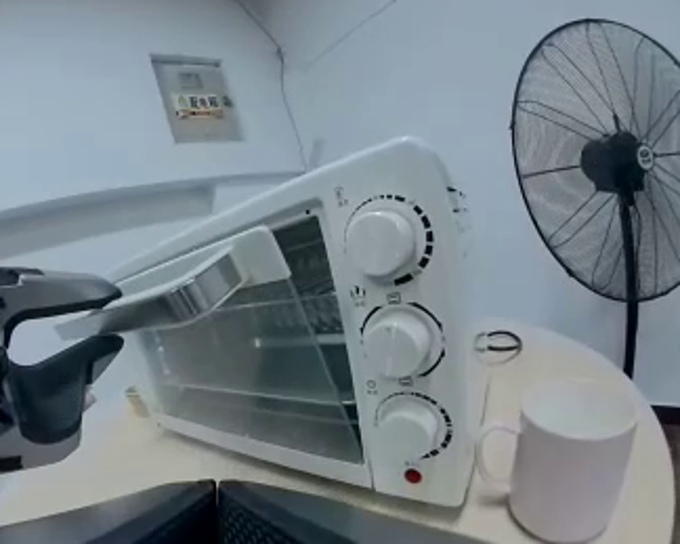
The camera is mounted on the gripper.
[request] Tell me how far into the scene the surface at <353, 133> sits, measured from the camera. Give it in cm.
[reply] approx. 170.7cm
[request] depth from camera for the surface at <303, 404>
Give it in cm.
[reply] approx. 25.8cm
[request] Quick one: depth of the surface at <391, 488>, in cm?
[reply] approx. 22.1cm
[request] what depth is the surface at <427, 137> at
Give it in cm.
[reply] approx. 151.1cm
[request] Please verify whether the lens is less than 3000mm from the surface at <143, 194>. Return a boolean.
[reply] true
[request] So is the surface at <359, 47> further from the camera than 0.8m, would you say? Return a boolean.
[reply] true
